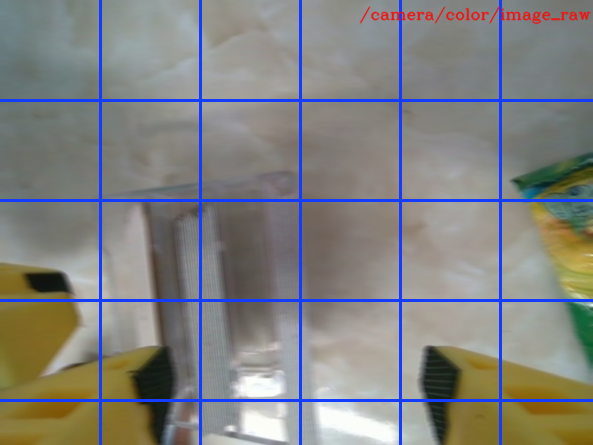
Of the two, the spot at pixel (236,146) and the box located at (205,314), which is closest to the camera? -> box located at (205,314)
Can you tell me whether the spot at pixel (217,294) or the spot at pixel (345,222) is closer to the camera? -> spot at pixel (217,294)
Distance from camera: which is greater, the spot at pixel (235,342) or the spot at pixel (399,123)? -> spot at pixel (235,342)
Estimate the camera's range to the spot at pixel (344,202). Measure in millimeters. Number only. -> 186
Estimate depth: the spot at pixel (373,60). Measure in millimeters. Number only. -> 178
